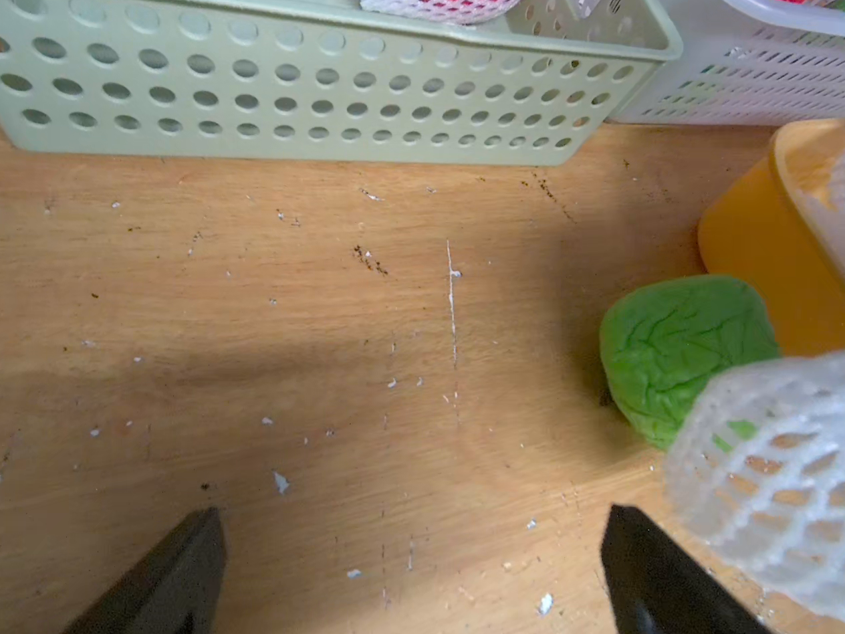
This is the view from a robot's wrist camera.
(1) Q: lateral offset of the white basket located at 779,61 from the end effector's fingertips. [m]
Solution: right 0.21
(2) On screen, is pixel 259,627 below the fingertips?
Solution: yes
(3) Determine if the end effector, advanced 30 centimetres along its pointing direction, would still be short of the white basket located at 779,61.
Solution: no
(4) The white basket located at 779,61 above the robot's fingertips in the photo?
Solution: yes
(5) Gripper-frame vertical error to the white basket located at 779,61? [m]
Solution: up 0.08
